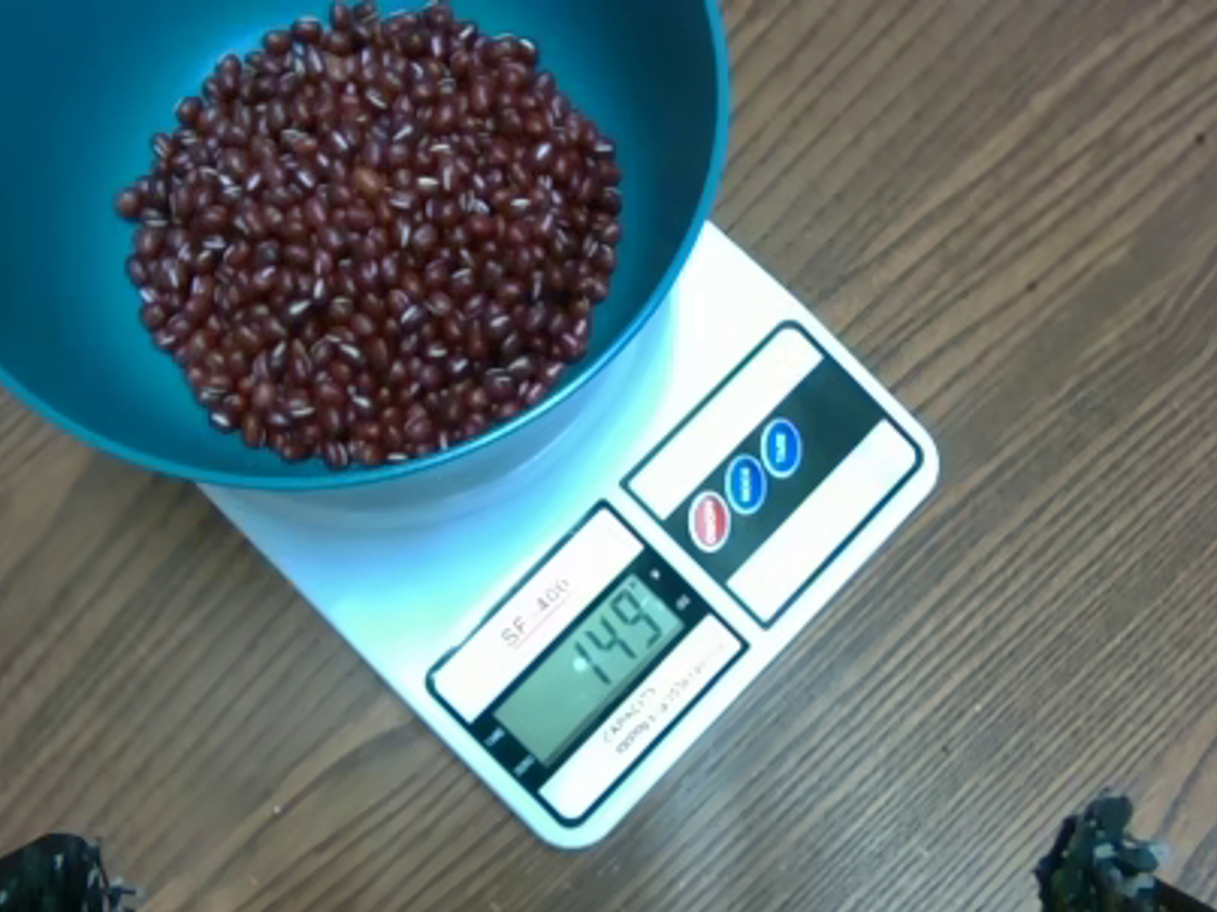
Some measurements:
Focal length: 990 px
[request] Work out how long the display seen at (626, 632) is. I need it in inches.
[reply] 2.0 in
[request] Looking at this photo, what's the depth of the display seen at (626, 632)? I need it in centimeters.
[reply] 26.0 cm
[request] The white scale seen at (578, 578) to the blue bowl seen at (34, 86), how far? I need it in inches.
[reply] 6.8 in
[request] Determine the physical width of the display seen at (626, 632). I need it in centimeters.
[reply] 2.1 cm
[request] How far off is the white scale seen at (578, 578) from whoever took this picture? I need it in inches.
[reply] 10.2 in
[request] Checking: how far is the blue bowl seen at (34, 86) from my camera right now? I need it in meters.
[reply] 0.225 m
